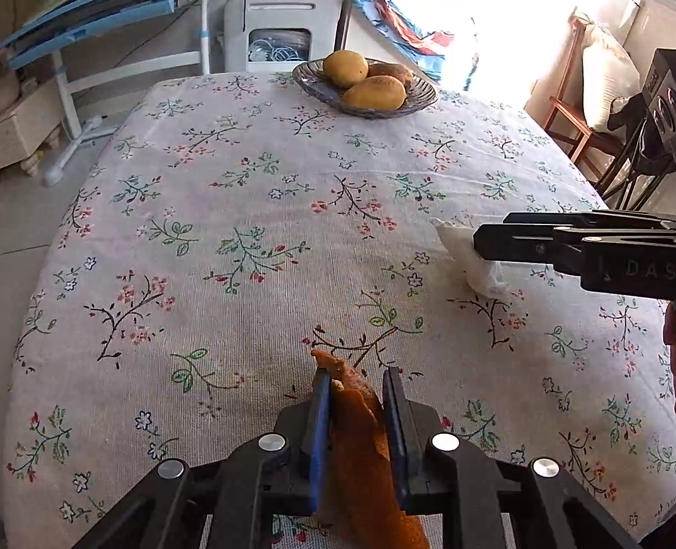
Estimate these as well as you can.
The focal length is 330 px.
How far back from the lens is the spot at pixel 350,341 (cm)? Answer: The depth is 15.0 centimetres.
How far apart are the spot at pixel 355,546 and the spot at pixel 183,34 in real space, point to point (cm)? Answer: 135.3 centimetres or so.
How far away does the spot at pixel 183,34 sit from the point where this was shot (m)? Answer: 0.864 metres from the camera.
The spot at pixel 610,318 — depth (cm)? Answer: Its depth is about 17.4 centimetres.
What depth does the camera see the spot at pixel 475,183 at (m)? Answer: Around 0.244 metres.
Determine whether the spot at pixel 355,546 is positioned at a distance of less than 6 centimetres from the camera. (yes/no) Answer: No
